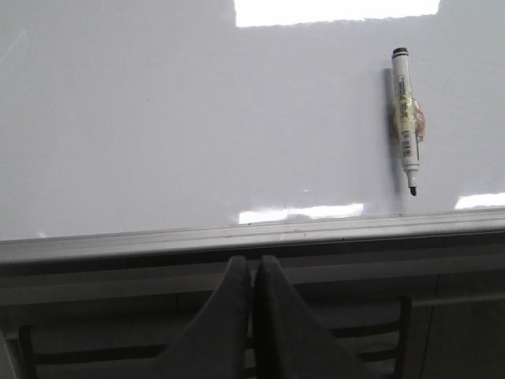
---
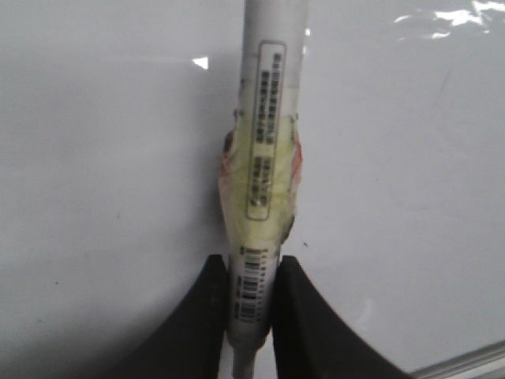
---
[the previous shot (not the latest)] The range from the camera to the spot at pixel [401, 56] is 36.1 cm.
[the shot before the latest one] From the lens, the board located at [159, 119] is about 35.1 cm away.
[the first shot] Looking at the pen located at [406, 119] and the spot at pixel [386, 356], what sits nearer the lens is the pen located at [406, 119].
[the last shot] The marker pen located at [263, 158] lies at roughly 8.7 cm from the camera.
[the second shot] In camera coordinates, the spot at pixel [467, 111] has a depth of 15.1 cm.
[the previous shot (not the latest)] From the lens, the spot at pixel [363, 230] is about 34.3 cm away.
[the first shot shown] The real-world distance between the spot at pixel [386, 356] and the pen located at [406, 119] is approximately 27.1 cm.
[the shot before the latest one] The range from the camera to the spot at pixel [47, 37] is 35.4 cm.
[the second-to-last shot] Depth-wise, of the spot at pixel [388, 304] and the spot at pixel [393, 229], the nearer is the spot at pixel [393, 229].
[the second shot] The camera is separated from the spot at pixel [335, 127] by 14.1 cm.
